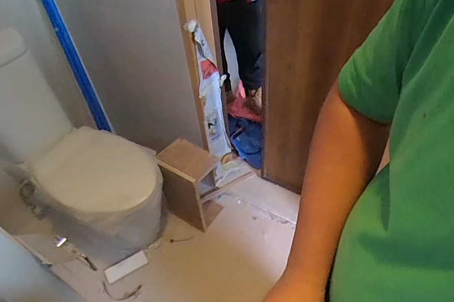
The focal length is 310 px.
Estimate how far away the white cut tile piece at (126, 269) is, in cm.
141.1
